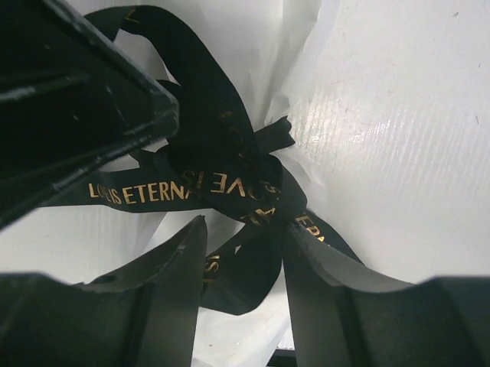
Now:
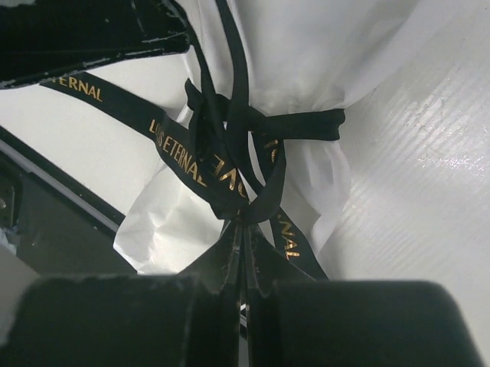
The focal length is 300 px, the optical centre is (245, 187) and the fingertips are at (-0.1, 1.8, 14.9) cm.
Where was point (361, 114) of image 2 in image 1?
[298, 117]
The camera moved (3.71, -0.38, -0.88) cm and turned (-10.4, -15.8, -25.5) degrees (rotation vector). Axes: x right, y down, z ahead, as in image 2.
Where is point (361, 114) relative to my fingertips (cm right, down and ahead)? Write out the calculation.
Same point in image 1: (298, 117)
Lens distortion: small
Corrected for the turn = (298, 117) rotated by (10.4, 15.8, 25.5) degrees = (437, 102)
Parallax in x = 437 - 361 = 76 px
Pixels from centre = 437 - 245 = 192 px
Depth = (focal length * move right - pixels from centre * move ahead) / parallax = (300 * 3.71 - 192 * (-0.88)) / 76 = (1113 - (-168.96)) / 76 = 1281.96 / 76 = 16.9 cm
Right of the camera = (x - centre x) * depth / focal length = (361 - 245) * 16.9 / 300 = 6.5 cm
Down from the camera = (y - centre y) * depth / focal length = (114 - 187) * 16.9 / 300 = -4.1 cm
From the fingertips = (right, down, depth) - fingertips = (6.5, -4.1, 16.9) - (-0.1, 1.8, 14.9) = (6.6, -5.9, 2.0) cm
Would the fingertips close on that exact spot? no
